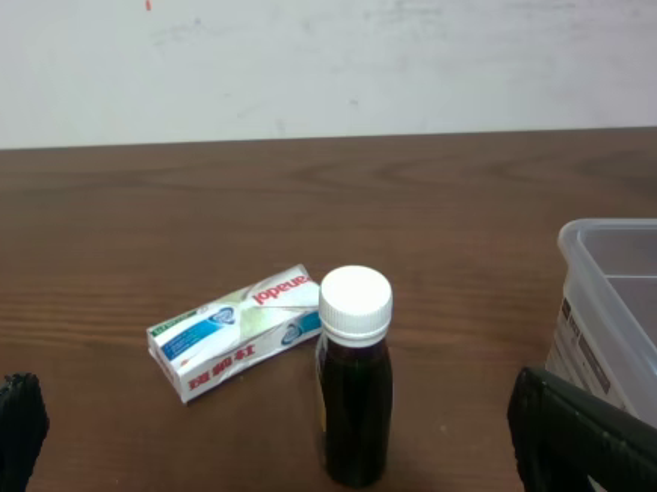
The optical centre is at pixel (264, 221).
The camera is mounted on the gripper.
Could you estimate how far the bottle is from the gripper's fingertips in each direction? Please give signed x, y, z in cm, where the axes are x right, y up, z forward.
3.8, -2.7, 10.7
